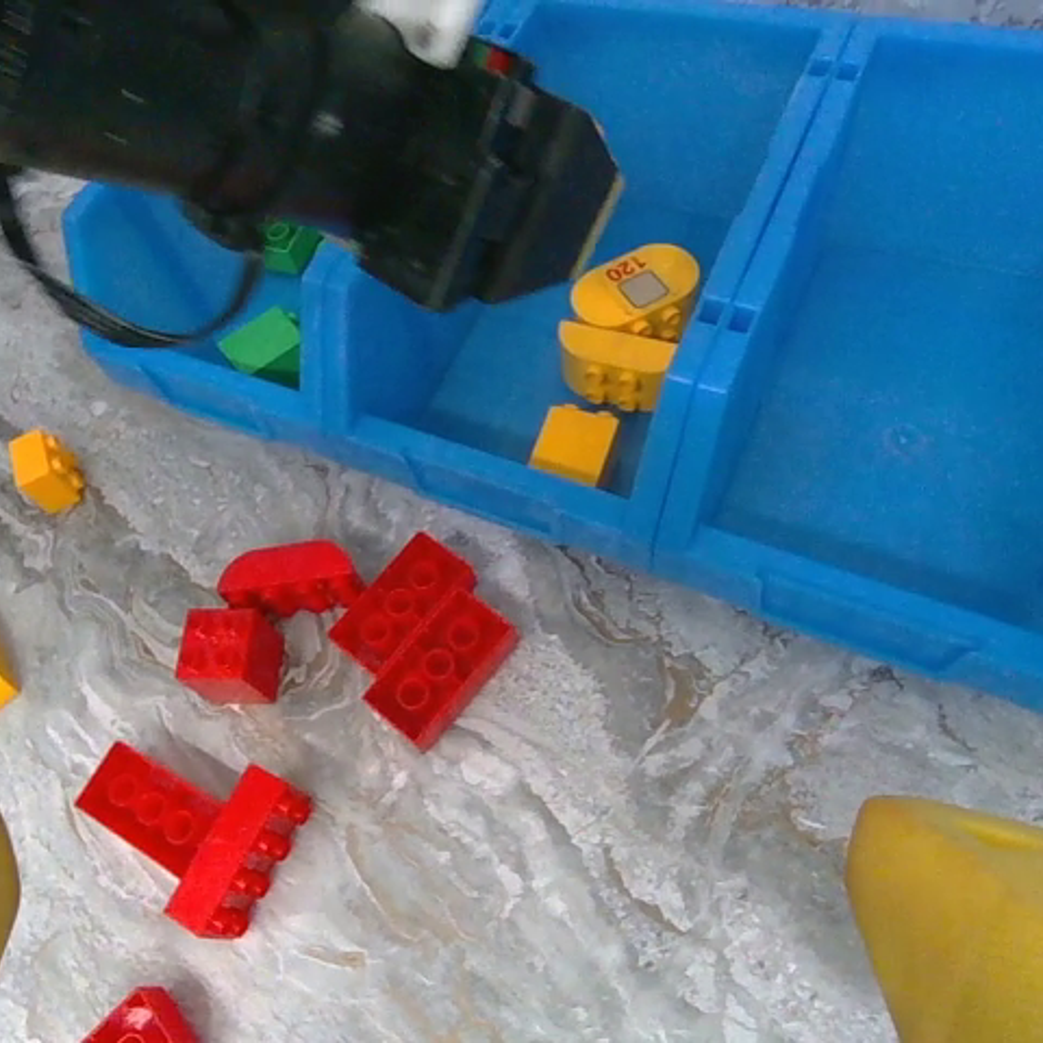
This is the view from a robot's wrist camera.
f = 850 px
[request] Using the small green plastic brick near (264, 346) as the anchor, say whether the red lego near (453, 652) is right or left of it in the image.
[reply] right
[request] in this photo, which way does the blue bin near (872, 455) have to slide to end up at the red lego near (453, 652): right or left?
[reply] left
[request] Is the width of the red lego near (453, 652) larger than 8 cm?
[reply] No
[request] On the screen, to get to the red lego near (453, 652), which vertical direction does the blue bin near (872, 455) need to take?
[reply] down
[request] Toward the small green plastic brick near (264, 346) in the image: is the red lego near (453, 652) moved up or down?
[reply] up
